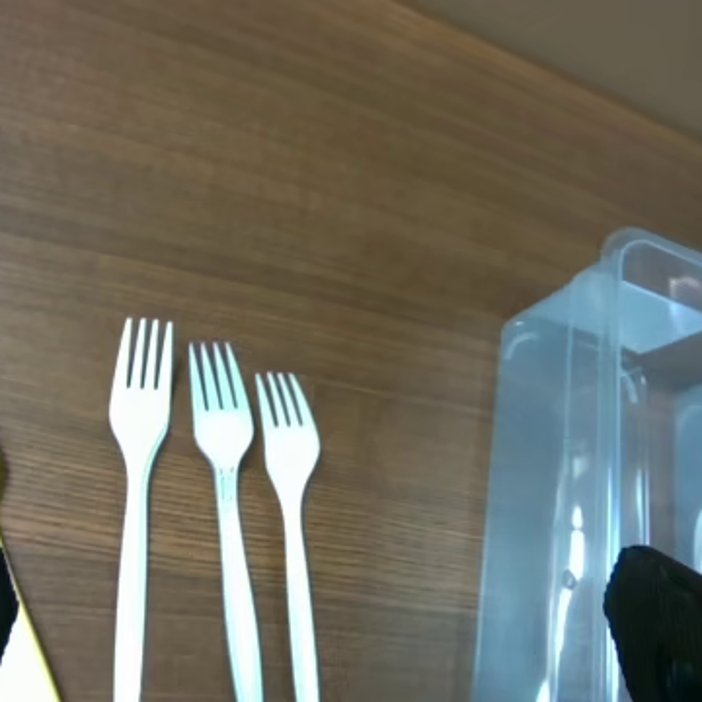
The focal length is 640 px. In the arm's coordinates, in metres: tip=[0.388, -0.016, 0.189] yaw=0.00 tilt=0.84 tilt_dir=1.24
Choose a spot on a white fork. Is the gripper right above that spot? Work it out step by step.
White fork: at (221, 400)
Going straight down, the gripper lands at: (152, 567)
Offset right in the image: about 0.025 m
Offset up in the image: about 0.076 m
Image right, in the arm's axes = (cos(yaw), sin(yaw)) = (cos(0.00), sin(0.00)) = (1.000, 0.000)
Image up, in the arm's axes = (-sin(yaw), cos(yaw)) = (0.000, 1.000)
Move = offset right * image right + offset up * image up = 0.025 * (1.000, 0.000) + 0.076 * (0.000, 1.000) = (0.025, 0.076) m
Goal = tip + move = (0.388, -0.016) + (0.025, 0.076) = (0.413, 0.060) m
Length of the move = sqrt(0.025^2 + 0.076^2) = 0.080 m
Lined up (within 0.02 m)? 0.080 >= 0.02, so no
